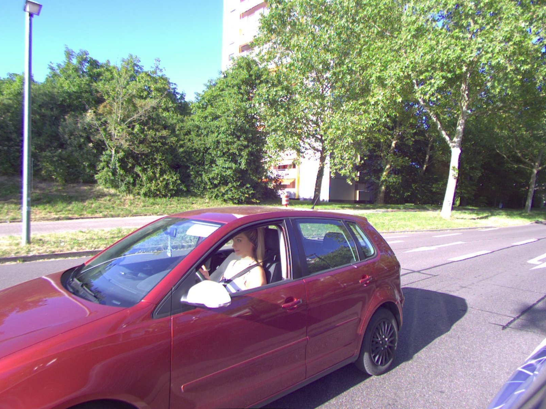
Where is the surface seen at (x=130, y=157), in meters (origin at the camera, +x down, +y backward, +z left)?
(-2.66, -19.46, 8.35)

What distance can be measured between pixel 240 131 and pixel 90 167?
9521 millimetres

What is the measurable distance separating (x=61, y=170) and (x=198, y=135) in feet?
27.7

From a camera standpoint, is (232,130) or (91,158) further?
(232,130)

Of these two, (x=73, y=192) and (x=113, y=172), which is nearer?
(x=73, y=192)

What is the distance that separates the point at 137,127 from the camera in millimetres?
18255

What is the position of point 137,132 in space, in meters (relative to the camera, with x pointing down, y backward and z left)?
(-4.32, -20.54, 8.40)

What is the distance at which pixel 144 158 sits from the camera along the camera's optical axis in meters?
20.1

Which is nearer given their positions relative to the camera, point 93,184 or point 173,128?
point 93,184

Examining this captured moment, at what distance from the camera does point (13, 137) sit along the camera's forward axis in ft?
58.1

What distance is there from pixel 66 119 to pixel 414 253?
20.6 meters

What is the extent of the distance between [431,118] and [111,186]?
24.5m

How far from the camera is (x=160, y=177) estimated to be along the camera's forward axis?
782 inches

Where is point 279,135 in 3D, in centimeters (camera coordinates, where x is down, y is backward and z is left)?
(-437, -2215, -41)

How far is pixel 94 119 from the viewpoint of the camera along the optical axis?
59.9ft

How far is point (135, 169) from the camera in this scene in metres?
19.1

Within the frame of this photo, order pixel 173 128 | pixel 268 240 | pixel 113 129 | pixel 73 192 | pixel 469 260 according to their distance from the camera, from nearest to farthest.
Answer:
pixel 268 240
pixel 469 260
pixel 73 192
pixel 113 129
pixel 173 128

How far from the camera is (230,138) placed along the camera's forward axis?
22368 mm

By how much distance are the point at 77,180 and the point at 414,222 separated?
19.2 metres

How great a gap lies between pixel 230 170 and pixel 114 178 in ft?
22.8

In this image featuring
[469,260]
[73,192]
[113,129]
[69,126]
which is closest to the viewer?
[469,260]

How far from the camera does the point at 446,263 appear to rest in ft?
28.6

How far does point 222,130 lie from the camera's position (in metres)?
22.2
